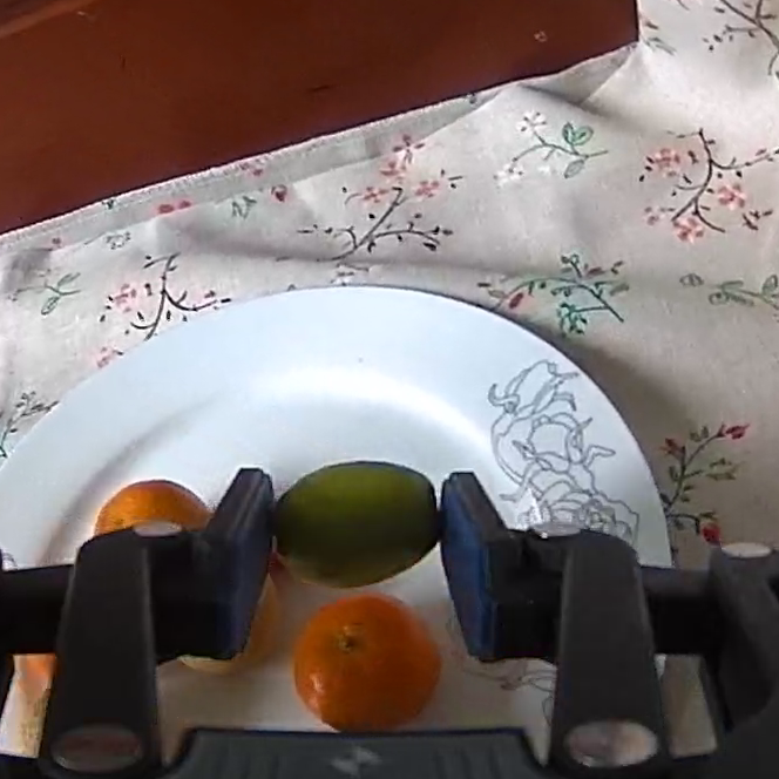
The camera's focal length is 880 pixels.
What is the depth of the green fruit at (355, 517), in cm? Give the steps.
Real size ≈ 2.0 cm
Edges: (350, 462), (362, 586)
Apparent size = √((362 − 350)² + (586 − 462)²) = 125 px
Depth = focal length × real size / apparent size = 880 × 2.0 / 125 = 14.1 cm
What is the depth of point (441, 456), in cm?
23.5
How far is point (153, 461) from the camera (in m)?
0.260
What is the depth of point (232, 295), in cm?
29.6
